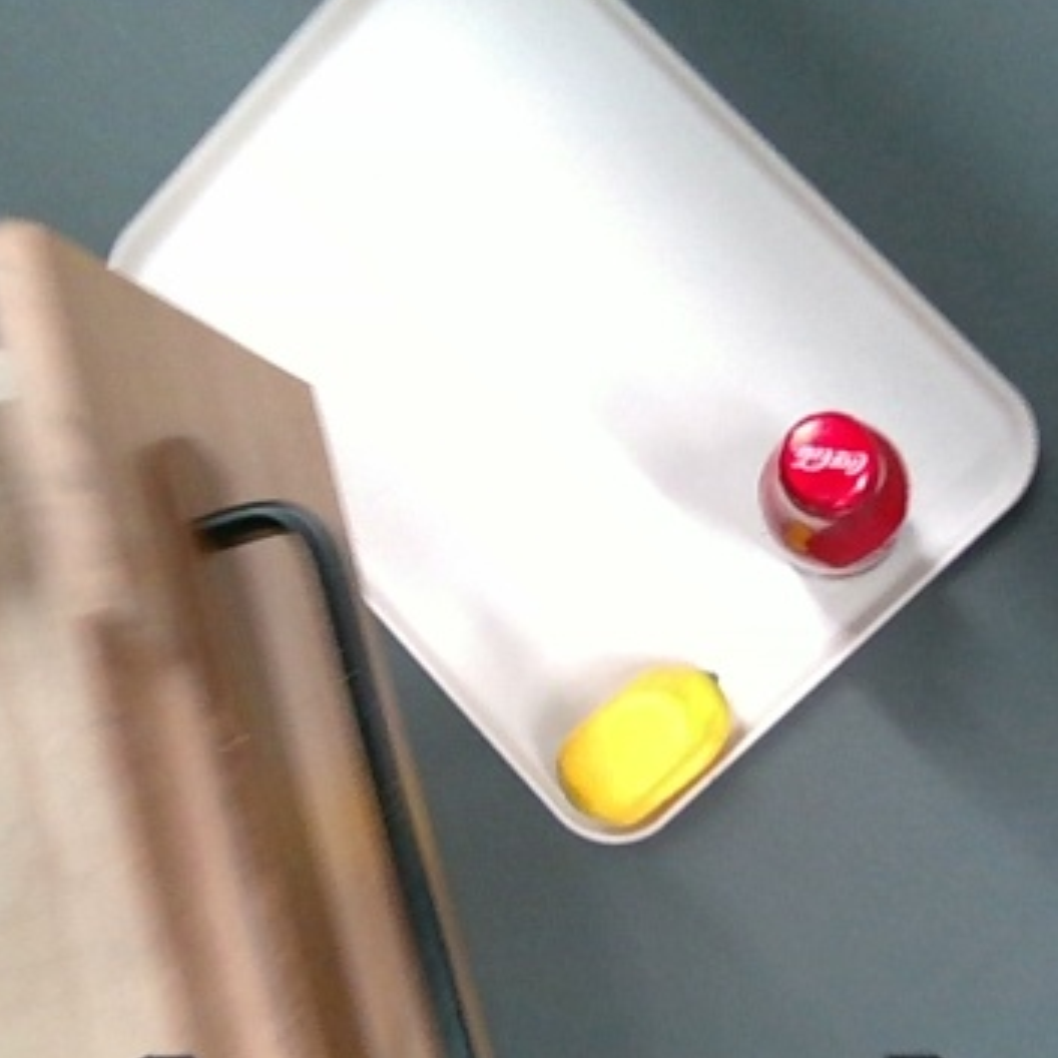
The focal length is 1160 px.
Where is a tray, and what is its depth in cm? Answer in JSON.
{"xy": [560, 296], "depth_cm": 53.1}
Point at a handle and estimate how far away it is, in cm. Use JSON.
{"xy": [238, 527], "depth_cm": 27.5}
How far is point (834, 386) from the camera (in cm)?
51.0
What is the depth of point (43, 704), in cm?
34.5
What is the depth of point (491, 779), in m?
0.543
